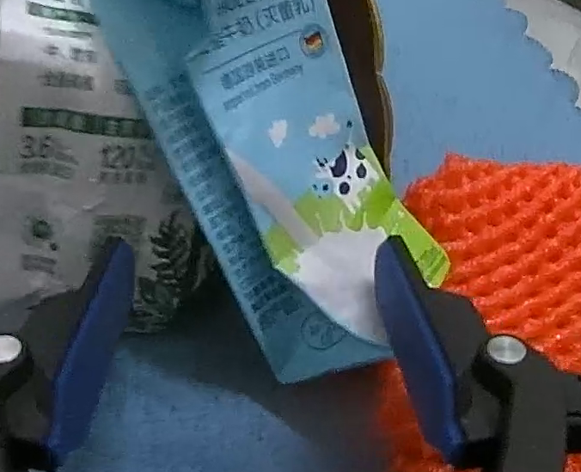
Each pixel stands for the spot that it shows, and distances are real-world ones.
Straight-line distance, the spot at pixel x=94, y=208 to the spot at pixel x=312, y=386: 7.9 centimeters.
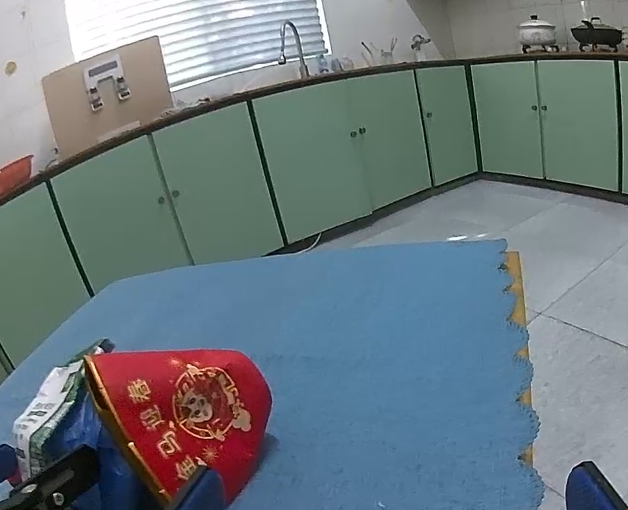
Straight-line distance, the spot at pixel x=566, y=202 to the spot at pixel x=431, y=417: 209.9 centimeters.
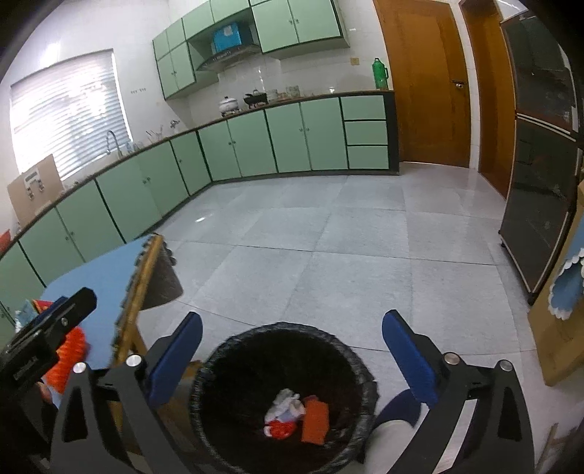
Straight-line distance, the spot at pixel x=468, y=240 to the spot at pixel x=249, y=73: 277.1 centimeters.
